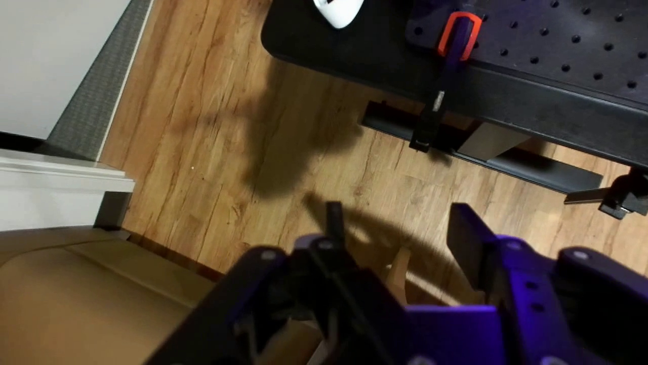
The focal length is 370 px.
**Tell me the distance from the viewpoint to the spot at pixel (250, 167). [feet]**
3.9

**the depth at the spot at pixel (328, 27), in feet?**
1.2

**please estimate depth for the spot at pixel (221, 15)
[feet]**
4.1

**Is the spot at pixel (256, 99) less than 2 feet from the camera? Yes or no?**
No.

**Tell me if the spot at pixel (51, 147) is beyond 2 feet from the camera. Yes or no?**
Yes.

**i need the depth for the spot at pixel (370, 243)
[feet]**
3.6

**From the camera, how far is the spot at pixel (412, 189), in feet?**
3.6

